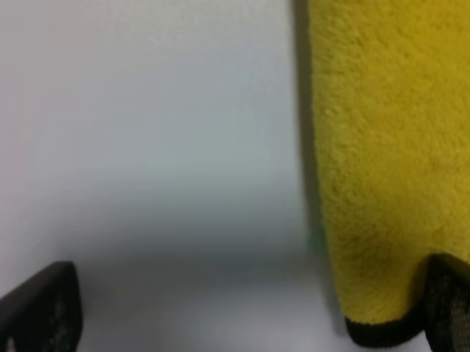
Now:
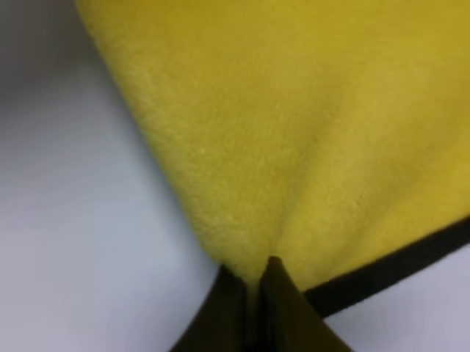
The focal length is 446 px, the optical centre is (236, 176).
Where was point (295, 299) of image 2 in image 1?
on the gripper
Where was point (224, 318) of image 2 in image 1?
on the gripper
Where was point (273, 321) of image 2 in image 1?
on the gripper
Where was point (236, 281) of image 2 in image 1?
on the gripper
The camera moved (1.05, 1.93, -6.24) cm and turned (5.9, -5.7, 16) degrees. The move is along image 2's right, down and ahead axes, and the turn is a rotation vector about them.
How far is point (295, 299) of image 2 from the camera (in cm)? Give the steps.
Match in image 1: it moves with the camera, so can't triangulate
Estimated depth: about 9.4 cm
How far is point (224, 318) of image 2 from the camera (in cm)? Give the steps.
Match in image 1: it moves with the camera, so can't triangulate
Estimated depth: about 8.7 cm
